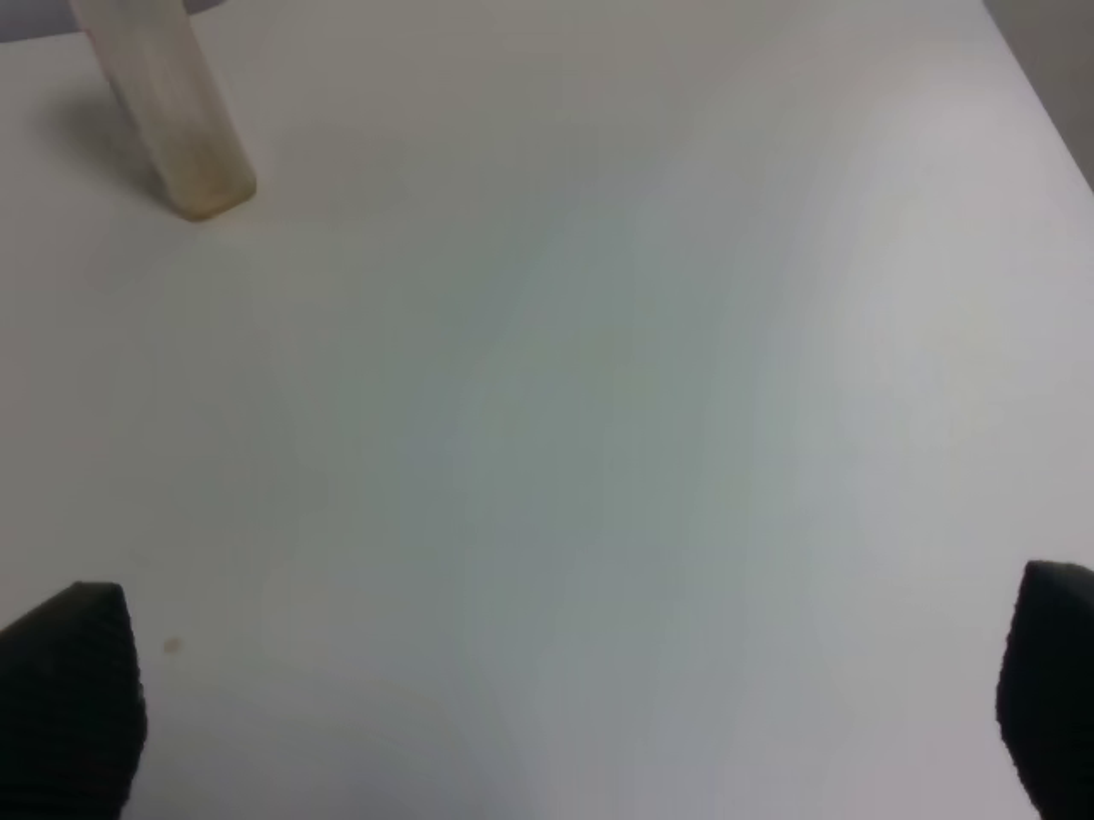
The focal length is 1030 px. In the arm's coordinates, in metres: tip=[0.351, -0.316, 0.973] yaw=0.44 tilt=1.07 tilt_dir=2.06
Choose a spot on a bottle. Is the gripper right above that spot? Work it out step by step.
Bottle: pixel (173, 120)
Going straight down, the gripper lands: below the picture
Error right in the picture ≈ -0.183 m
Error up in the picture ≈ 0.346 m
Picture right, in the arm's axes = (cos(yaw), sin(yaw)) = (cos(0.44), sin(0.44)) = (0.905, 0.426)
Picture up, in the arm's axes = (-sin(yaw), cos(yaw)) = (-0.426, 0.905)
Move = error right * picture right + error up * picture up = -0.183 * (0.905, 0.426) + 0.346 * (-0.426, 0.905) = (-0.313, 0.235) m
Target = tip + move = (0.351, -0.316) + (-0.313, 0.235) = (0.038, -0.081) m
Distance to move = sqrt((-0.313)^2 + 0.235^2) = 0.391 m
Lined up (within 0.02 m)? 0.391 >= 0.02, so no
